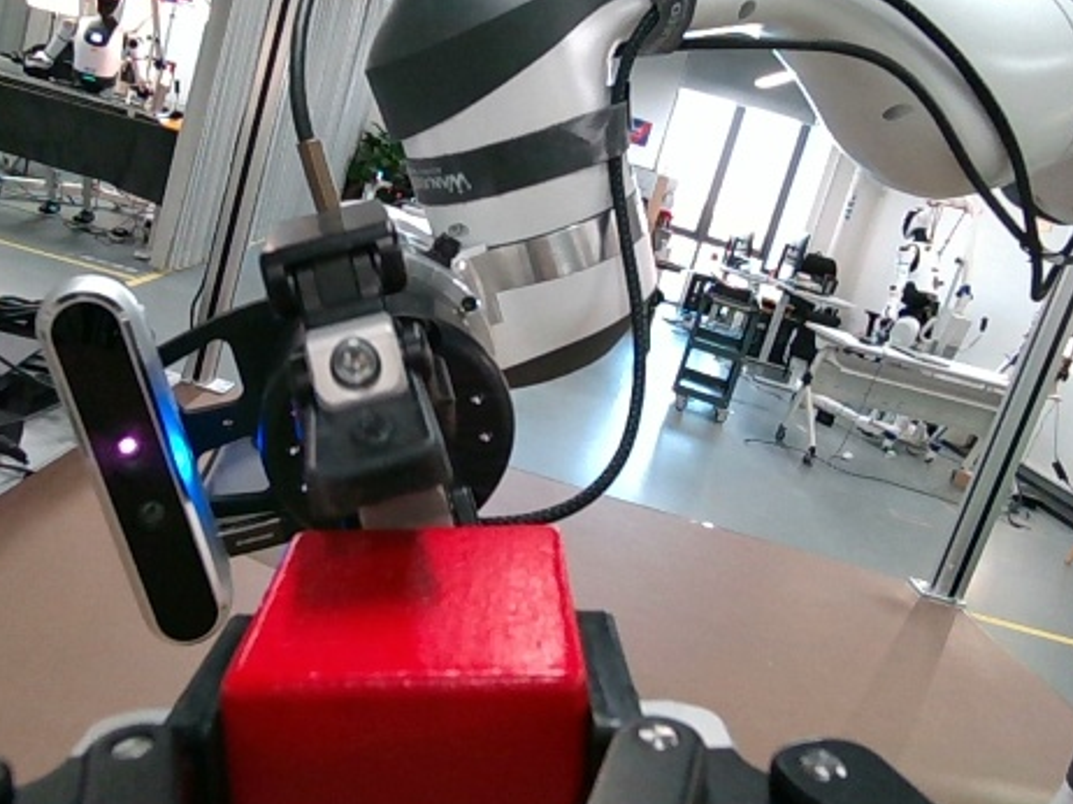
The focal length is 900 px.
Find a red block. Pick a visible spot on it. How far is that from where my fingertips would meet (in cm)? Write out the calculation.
Where the fingertips would meet: pixel (422, 659), depth ~ 16.4 cm
Red block: pixel (407, 705), depth ~ 11.9 cm
Forward = object depth - fingertip depth = 11.9 - 16.4 = -4.5 cm
Right of the fingertips ~ 0.1 cm
Down from the fingertips ~ -1.1 cm
Total distance = sqrt(forward**2 + right**2 + down**2) = sqrt((-4.5)**2 + 0.1**2 + (-1.1)**2) = 4.6 cm
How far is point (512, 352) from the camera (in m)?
0.375
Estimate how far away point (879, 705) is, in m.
0.982
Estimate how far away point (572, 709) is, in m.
0.119
